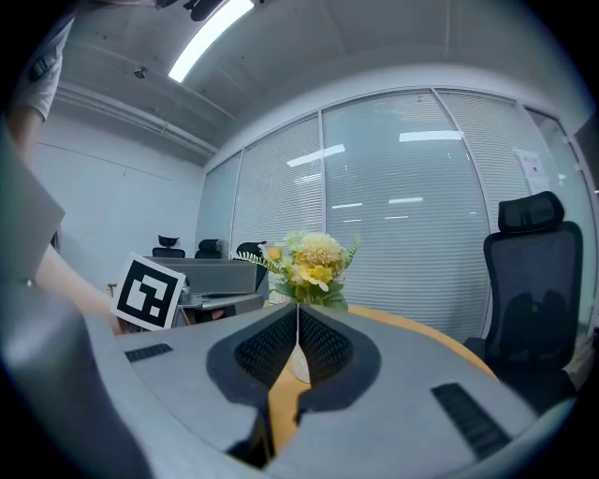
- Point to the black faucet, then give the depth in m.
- I can't tell, because I don't see any black faucet.
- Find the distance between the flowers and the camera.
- About 0.21m.
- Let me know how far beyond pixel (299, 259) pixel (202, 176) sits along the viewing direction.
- Around 1.89m, I think.
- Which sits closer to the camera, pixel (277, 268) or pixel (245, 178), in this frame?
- Pixel (277, 268) is in front.
